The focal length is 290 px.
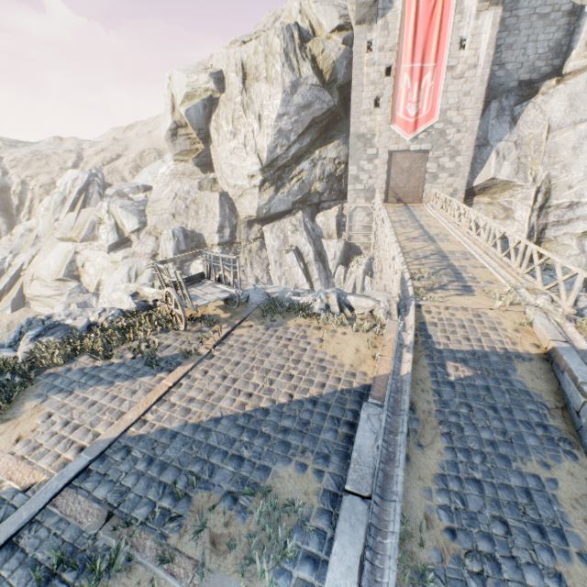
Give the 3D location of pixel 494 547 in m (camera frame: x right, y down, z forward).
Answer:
(2.88, 3.63, 4.20)

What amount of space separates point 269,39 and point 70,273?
26.9 metres

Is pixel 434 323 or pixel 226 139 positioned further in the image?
pixel 226 139

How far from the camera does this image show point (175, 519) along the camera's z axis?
12.5 feet

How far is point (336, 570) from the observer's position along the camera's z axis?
3.19m

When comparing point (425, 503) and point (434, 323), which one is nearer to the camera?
point (425, 503)

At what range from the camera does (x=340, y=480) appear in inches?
165

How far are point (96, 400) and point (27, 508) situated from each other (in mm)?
1998

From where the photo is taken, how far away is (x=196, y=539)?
11.5 ft

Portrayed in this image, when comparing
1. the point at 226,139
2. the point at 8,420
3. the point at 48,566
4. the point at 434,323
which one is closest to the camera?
the point at 48,566

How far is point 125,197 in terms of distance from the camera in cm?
3139

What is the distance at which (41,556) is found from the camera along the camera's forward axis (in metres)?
3.50

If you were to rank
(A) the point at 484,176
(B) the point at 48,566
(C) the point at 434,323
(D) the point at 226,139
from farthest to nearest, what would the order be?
(D) the point at 226,139 → (A) the point at 484,176 → (C) the point at 434,323 → (B) the point at 48,566

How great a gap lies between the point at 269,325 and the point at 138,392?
11.3 feet

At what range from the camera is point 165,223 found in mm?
28250

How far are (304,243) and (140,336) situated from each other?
19600mm

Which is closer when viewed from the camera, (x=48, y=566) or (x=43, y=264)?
(x=48, y=566)

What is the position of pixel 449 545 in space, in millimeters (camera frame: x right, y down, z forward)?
(2262, 3642, 4246)

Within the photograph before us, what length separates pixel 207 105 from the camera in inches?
1065

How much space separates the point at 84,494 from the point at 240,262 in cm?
2370

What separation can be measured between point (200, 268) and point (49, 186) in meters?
30.8

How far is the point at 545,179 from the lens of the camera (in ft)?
67.2

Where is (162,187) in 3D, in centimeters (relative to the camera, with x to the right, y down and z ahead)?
(-1364, -1106, 3064)
